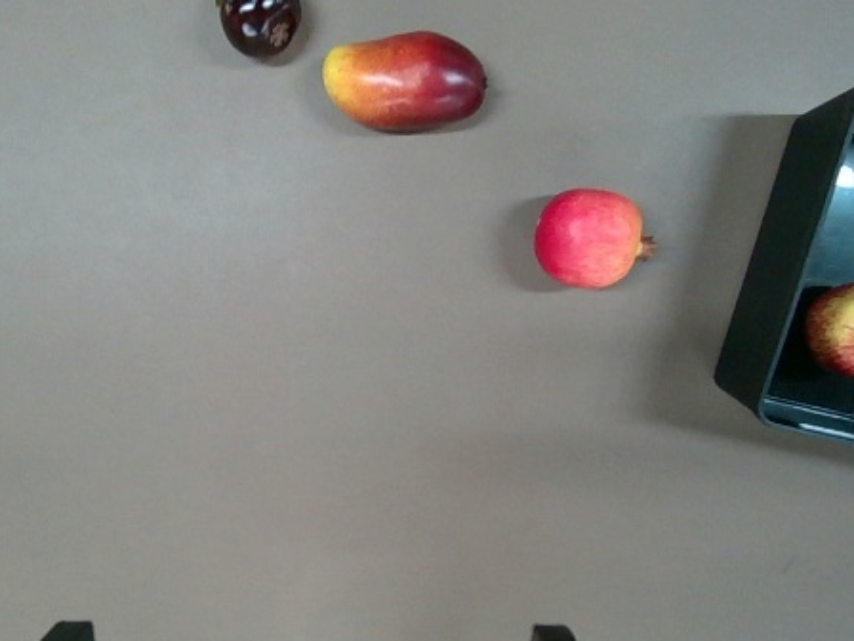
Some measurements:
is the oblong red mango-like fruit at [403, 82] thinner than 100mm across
yes
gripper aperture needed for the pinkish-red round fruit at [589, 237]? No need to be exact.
~82mm
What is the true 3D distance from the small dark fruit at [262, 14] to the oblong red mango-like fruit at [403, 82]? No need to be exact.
~116mm
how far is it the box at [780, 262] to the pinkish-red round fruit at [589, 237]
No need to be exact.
~144mm
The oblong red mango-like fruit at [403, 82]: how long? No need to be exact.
~115mm
